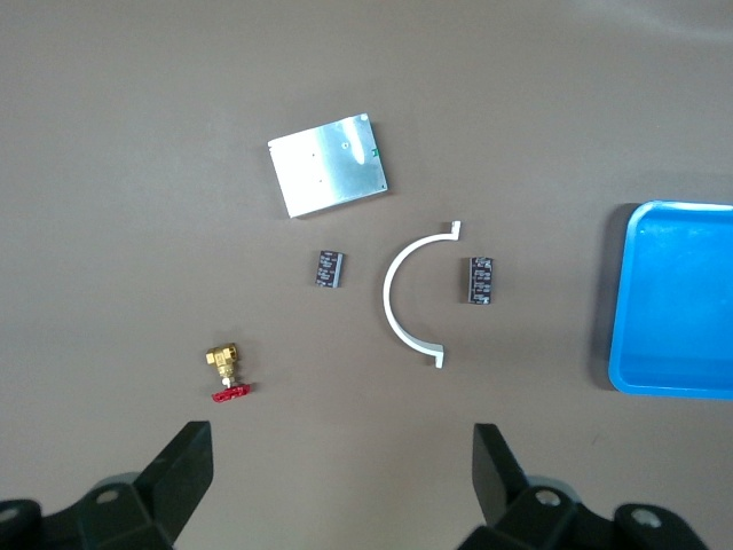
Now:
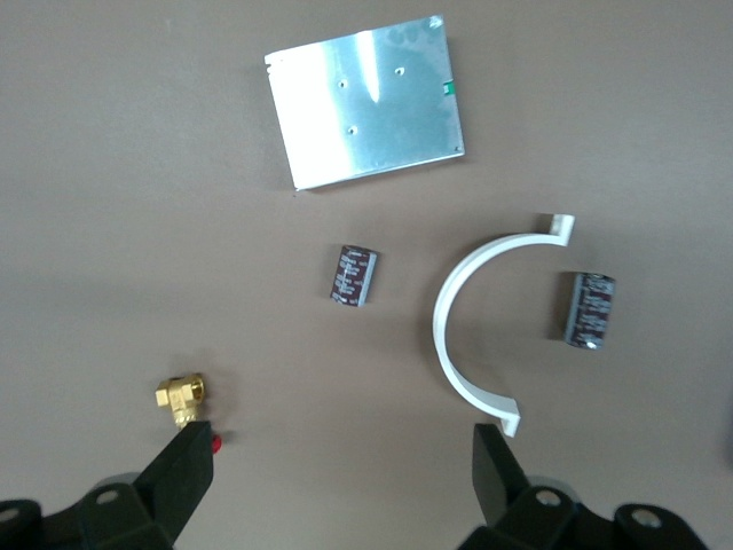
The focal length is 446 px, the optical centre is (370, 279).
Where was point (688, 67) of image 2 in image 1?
[518, 129]
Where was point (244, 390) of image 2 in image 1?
[263, 352]
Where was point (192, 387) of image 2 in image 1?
[230, 351]
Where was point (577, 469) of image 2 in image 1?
[491, 391]
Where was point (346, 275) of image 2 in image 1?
[324, 268]
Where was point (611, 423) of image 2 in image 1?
[508, 357]
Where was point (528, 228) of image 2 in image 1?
[437, 232]
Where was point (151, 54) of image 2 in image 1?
[199, 144]
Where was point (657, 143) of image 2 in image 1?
[508, 174]
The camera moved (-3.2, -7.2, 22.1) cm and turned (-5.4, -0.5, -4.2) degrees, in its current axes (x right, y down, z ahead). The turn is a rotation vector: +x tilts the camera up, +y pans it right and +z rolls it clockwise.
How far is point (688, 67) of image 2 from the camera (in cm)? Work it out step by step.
In image 1: (518, 129)
Lens distortion: small
Corrected for the turn = (518, 129) rotated by (5.4, 0.5, 4.2) degrees = (540, 92)
Parallax in x = 540 − 688 = -148 px
Pixels from centre = 540 − 370 = 170 px
Depth = (focal length × move right − pixels from centre × move ahead) ÷ parallax = (446 × (-3.2) − 170 × 22.1) ÷ (-148) = (-1427.2 − 3757) ÷ (-148) = -5184.2 ÷ (-148) = 35.0 cm
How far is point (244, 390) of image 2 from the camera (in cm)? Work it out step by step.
In image 1: (263, 352)
Lens distortion: small
Corrected for the turn = (263, 352) rotated by (5.4, 0.5, 4.2) degrees = (265, 302)
Parallax in y = 302 − 390 = -88 px
Pixels from centre = 302 − 279 = 23 px
Depth = (focal length × move down − pixels from centre × move ahead) ÷ parallax = (446 × (-7.2) − 23 × 22.1) ÷ (-88) = (-3211.2 − 508.3) ÷ (-88) = -3719.5 ÷ (-88) = 42.3 cm
